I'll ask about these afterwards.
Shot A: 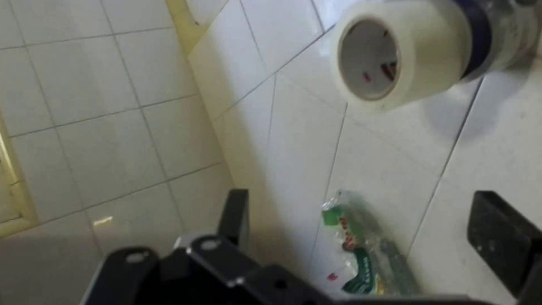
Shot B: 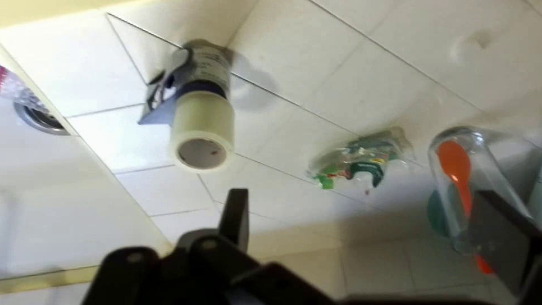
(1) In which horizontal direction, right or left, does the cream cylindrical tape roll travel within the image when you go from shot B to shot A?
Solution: right
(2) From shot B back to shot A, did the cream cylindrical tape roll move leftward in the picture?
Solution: no
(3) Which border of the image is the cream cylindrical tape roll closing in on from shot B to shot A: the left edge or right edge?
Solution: right edge
